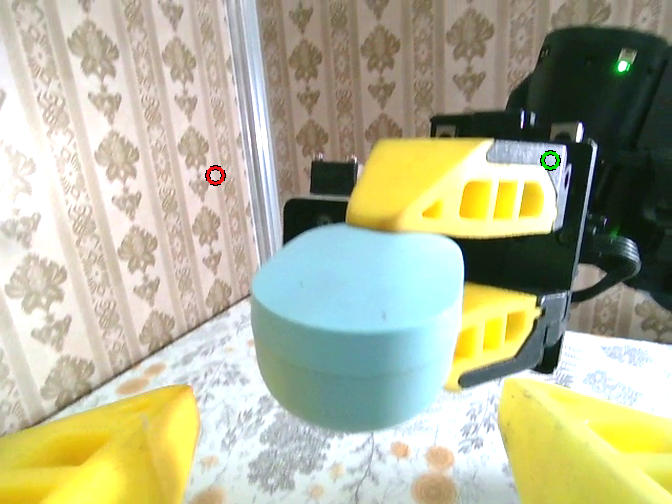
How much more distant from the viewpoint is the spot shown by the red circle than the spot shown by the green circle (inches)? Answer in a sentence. That's about 24.4 inches.
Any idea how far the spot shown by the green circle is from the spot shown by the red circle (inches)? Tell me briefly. Approximately 27.2 inches.
